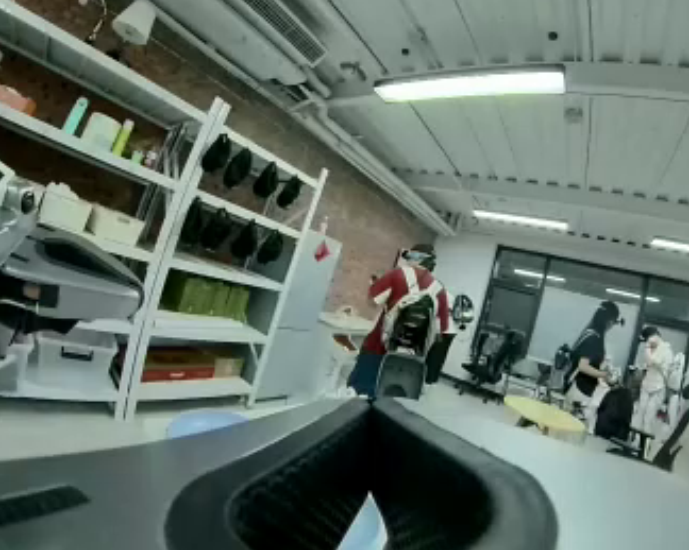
Along the camera's viewing axis, the point at (381, 15) is 1.73 m out.
Seen from the camera, the point at (522, 351) lies further off than the point at (549, 58) by about 3.37 m.
Between the point at (351, 347) and the point at (430, 11), the one that comes first in depth is the point at (430, 11).
The point at (464, 83) has a depth from the camera of 1.61 m.
A string stretched from the point at (239, 153) to the point at (464, 83) would measure 1.44 m.
From the viewpoint of this photo, the point at (239, 153) is 1.90 m away.
distance from the point at (351, 347) to the point at (522, 351) is roughly 3.22 m
